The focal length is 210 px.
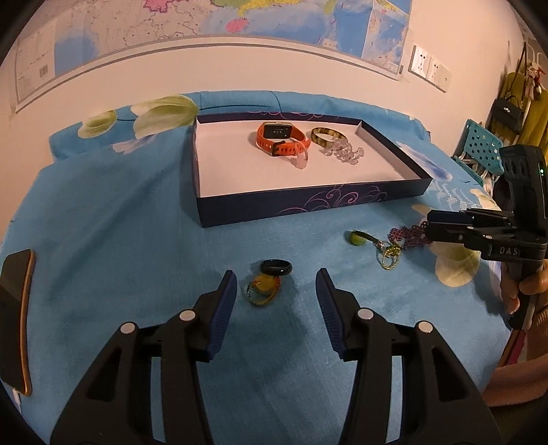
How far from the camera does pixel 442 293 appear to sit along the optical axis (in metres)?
0.146

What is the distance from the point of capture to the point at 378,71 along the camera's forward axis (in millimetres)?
372

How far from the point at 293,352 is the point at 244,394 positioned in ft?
0.132

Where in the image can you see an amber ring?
[263,291]

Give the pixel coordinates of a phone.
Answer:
(15, 318)

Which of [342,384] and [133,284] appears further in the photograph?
[133,284]

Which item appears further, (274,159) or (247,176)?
(274,159)

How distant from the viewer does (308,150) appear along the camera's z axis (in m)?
0.280

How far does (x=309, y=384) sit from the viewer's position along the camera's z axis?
0.096m

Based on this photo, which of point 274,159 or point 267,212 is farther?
point 274,159

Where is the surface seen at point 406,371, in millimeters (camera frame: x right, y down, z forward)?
(47, 54, 50)

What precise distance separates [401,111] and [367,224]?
51.3 centimetres

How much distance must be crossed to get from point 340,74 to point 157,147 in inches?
15.49

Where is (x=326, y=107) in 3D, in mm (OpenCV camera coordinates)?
(109, -241, 395)

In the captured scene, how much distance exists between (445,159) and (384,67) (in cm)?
28.2

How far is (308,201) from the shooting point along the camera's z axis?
0.183 metres

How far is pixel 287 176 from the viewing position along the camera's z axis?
0.229 metres

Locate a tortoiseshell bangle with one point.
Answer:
(325, 135)

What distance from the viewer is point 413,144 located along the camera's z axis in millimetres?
413

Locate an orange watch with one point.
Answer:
[282,138]

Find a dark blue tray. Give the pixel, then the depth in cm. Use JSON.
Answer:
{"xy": [308, 205], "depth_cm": 18.7}

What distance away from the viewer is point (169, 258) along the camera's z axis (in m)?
0.141

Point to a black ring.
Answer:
(276, 266)
